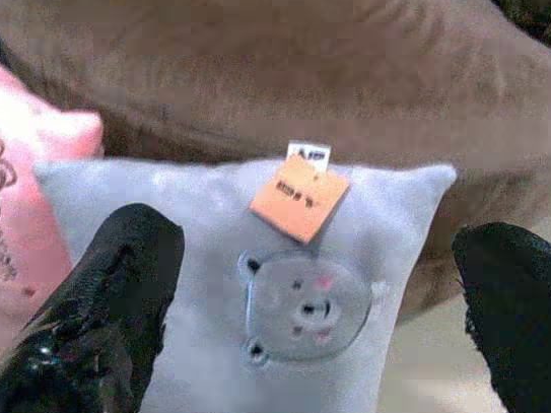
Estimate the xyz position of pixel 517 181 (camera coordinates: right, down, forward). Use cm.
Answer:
(20.0, -2.1, 33.3)

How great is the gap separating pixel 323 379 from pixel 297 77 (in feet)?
0.69

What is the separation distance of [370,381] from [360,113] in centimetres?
19.0

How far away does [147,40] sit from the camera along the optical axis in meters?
0.34

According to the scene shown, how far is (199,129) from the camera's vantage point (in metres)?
0.31

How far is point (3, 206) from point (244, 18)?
241 millimetres

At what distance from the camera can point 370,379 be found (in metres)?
0.28

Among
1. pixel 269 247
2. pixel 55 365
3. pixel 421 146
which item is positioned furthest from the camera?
pixel 421 146

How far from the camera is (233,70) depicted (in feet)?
1.03

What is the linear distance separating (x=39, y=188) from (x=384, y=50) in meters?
0.29

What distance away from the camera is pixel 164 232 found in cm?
9.2

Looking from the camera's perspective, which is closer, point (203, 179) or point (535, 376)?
point (535, 376)

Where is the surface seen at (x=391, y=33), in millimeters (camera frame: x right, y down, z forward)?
(97, -145, 339)

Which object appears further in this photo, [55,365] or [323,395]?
[323,395]

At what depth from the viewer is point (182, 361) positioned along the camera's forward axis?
0.27 meters

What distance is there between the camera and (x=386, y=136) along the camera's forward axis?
29.6 centimetres

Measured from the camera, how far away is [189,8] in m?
0.35

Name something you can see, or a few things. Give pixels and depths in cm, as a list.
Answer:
- tagged grey pillow (288,312): 24.6 cm
